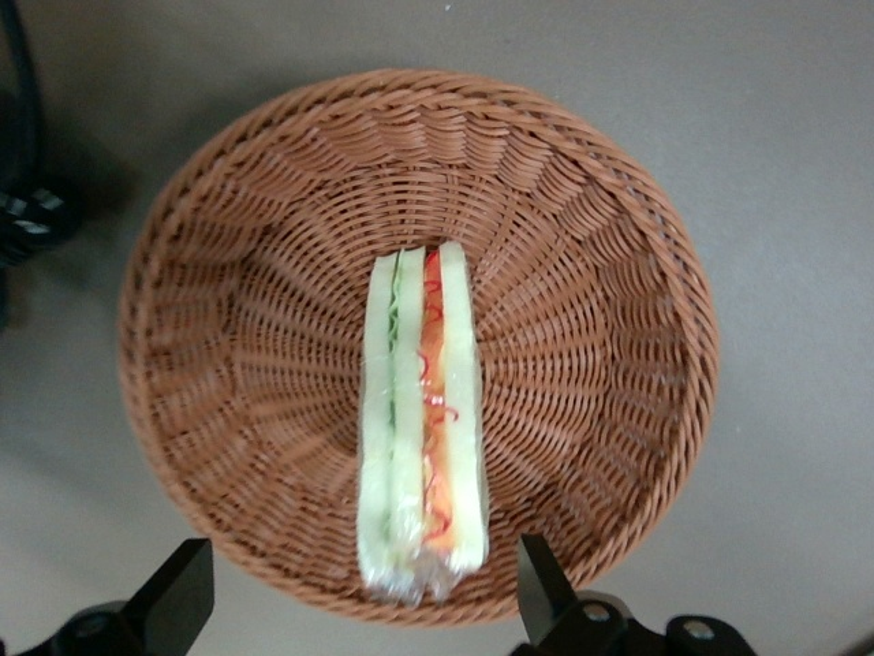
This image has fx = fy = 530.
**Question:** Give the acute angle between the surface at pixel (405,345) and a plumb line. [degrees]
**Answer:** 55 degrees

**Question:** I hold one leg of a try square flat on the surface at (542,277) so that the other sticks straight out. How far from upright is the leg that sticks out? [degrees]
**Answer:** 3 degrees

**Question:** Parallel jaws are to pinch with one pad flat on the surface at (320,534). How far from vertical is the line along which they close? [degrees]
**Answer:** 46 degrees

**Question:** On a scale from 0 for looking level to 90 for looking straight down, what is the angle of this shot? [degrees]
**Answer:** 73 degrees

